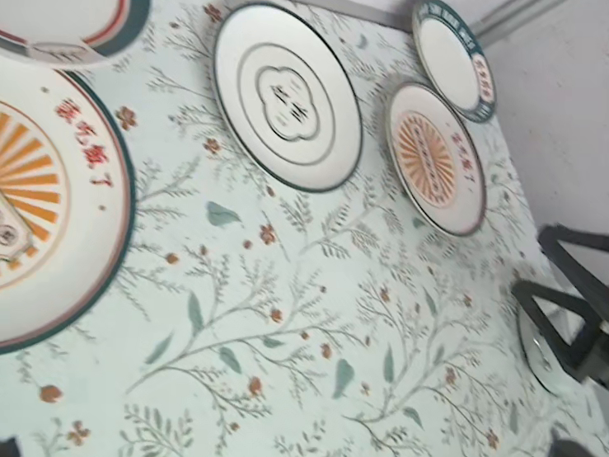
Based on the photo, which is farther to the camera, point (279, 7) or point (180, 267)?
point (279, 7)

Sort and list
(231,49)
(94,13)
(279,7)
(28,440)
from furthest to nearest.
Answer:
(279,7) > (231,49) > (94,13) > (28,440)

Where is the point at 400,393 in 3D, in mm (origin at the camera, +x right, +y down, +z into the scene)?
(81, 133, 514)

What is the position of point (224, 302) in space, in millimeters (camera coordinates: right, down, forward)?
(-61, 48, 412)

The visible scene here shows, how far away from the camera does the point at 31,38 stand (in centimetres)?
33.8

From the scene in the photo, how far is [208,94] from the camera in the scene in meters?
0.45

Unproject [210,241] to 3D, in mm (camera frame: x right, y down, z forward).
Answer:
(-73, 7, 416)

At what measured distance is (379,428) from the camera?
48.5cm

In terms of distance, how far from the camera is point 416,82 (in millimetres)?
654

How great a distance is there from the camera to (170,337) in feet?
1.24

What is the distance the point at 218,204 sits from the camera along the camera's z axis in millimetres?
429

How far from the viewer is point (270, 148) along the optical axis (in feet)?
1.56

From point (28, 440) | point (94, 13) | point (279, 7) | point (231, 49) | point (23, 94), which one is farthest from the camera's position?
point (279, 7)

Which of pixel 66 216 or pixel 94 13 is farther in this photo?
pixel 94 13

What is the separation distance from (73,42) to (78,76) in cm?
2.6

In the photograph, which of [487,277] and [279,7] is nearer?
[279,7]

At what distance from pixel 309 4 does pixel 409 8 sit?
0.22 m

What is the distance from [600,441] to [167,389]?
0.61 meters

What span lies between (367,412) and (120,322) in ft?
0.74

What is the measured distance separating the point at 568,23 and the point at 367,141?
435 millimetres

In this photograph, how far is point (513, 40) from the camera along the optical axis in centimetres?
85.9

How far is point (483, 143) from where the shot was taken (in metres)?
0.76

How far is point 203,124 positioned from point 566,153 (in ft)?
2.00
